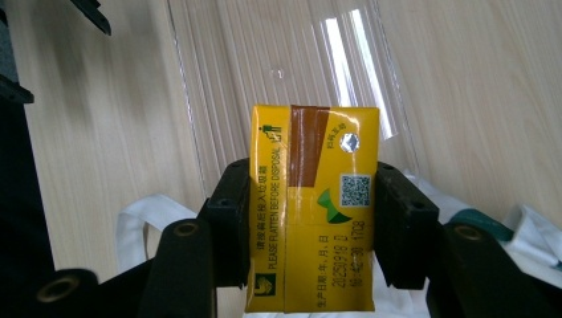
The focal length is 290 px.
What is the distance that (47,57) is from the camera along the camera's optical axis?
10.84 inches

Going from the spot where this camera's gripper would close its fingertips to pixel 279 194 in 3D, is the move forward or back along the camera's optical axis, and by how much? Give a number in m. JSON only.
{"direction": "back", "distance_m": 0.029}

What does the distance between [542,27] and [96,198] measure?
1.576 ft

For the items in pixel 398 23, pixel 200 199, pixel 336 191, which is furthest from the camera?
pixel 398 23

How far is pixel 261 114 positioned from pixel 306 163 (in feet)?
0.063

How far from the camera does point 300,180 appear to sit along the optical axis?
0.272ft

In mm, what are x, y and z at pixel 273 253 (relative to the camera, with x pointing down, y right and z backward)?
(27, -2, -83)

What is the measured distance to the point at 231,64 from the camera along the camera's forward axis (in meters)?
0.281

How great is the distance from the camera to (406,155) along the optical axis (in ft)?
0.926

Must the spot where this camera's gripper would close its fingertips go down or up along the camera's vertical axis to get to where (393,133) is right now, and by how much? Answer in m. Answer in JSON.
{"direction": "up", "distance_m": 0.035}

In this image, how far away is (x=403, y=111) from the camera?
28.5 centimetres

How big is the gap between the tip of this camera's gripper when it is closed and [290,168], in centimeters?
3.0

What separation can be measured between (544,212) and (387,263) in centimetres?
31.7

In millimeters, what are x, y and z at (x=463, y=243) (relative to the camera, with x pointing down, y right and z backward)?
(18, 39, -61)

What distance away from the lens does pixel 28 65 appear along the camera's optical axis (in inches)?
10.80

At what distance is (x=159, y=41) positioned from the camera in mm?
280

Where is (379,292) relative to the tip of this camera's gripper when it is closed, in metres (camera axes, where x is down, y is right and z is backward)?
(0.101, 0.073, -0.124)

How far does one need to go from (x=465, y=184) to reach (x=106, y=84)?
1.199ft

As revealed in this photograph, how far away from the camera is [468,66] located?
0.292m

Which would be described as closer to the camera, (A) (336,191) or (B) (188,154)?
(A) (336,191)

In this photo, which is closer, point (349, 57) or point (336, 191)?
point (336, 191)

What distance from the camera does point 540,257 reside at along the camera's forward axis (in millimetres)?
175

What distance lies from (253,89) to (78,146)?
0.573ft

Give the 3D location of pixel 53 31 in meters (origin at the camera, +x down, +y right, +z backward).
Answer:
(-0.125, -0.220, -0.277)

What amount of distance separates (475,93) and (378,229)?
0.284 meters

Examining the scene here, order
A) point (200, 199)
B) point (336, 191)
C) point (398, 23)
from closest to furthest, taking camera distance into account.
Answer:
1. point (336, 191)
2. point (200, 199)
3. point (398, 23)
